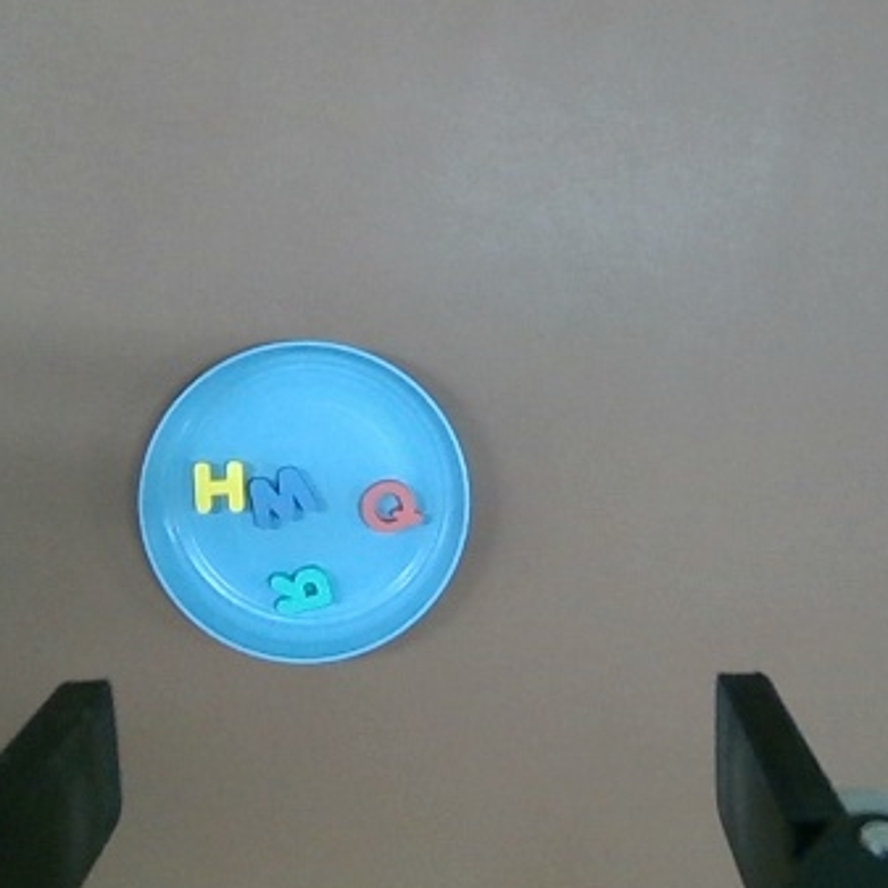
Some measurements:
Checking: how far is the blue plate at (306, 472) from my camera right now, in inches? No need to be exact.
25

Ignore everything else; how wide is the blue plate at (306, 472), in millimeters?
197

